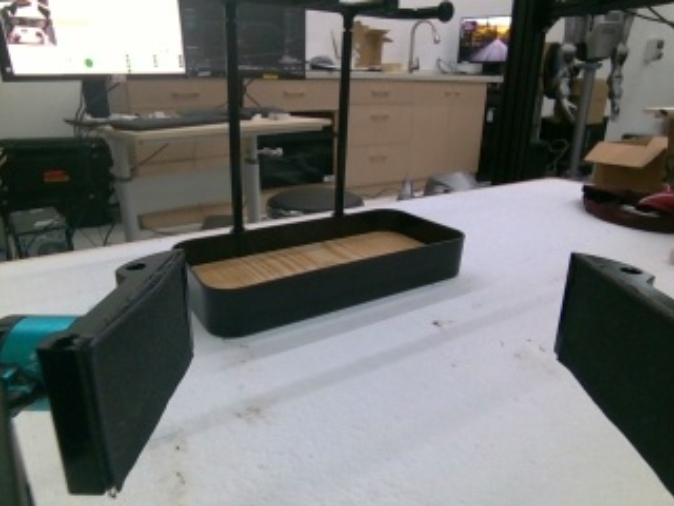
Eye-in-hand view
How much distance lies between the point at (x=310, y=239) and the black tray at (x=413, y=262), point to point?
~111 millimeters.

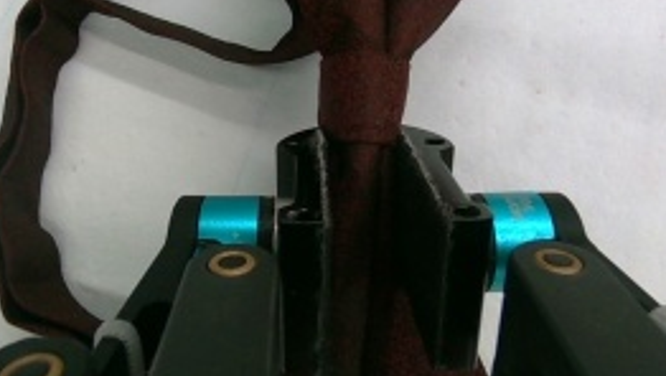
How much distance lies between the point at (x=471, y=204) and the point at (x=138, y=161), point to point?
~85 millimeters.

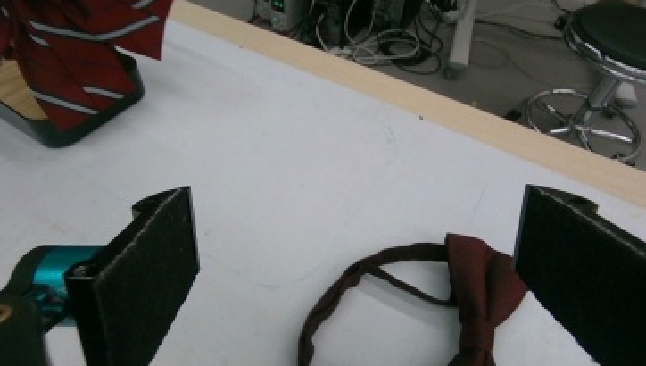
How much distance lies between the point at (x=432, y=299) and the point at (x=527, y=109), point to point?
~1238 millimeters.

